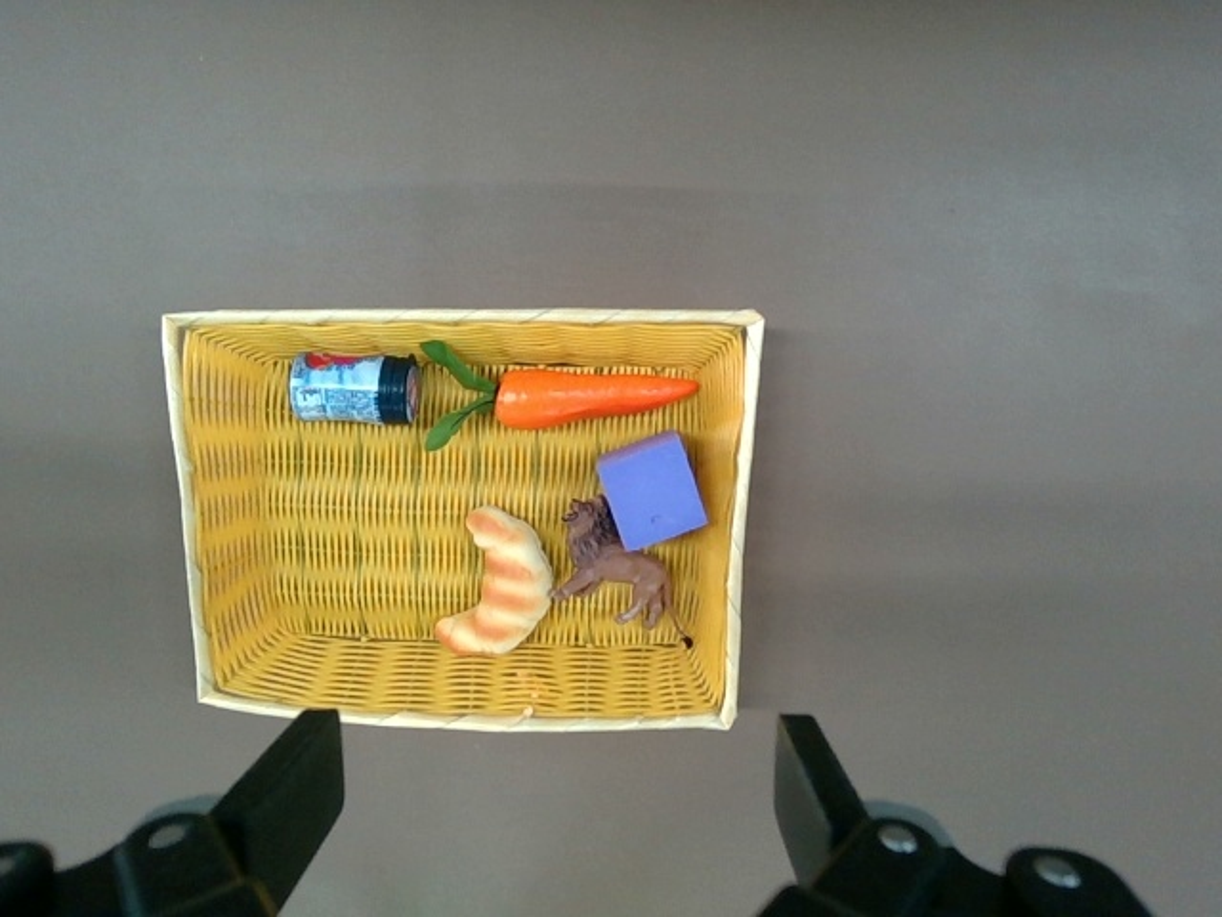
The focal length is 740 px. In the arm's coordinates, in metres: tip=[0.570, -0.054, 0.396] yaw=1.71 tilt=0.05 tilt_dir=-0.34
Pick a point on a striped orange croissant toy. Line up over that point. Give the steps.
Striped orange croissant toy: at (516, 591)
Where the gripper would land: (605, 470)
Error right in the picture ≈ -0.066 m
Error up in the picture ≈ -0.091 m
Picture right, in the arm's axes = (cos(yaw), sin(yaw)) = (cos(1.71), sin(1.71)) = (-0.139, 0.990)
Picture up, in the arm's axes = (-sin(yaw), cos(yaw)) = (-0.990, -0.139)
Move = error right × picture right + error up × picture up = -0.066 × (-0.139, 0.990) + (-0.091) × (-0.990, -0.139) = (0.099, -0.053) m
New position = tip + move = (0.570, -0.054) + (0.099, -0.053) = (0.669, -0.107) m
Length of the move = √(0.099² + (-0.053)²) = 0.112 m
Lined up before the move (within 0.02 m)? 0.112 ≥ 0.02, so no
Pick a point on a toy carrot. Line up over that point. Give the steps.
Toy carrot: at (531, 400)
Where the gripper would land: (605, 470)
Error right in the picture ≈ -0.050 m
Error up in the picture ≈ 0.046 m
Picture right, in the arm's axes = (cos(yaw), sin(yaw)) = (cos(1.71), sin(1.71)) = (-0.139, 0.990)
Picture up, in the arm's axes = (-sin(yaw), cos(yaw)) = (-0.990, -0.139)
Move = error right × picture right + error up × picture up = -0.050 × (-0.139, 0.990) + 0.046 × (-0.990, -0.139) = (-0.039, -0.056) m
New position = tip + move = (0.570, -0.054) + (-0.039, -0.056) = (0.531, -0.110) m
Length of the move = √((-0.039)² + (-0.056)²) = 0.068 m
Lined up before the move (within 0.02 m)? 0.068 ≥ 0.02, so no
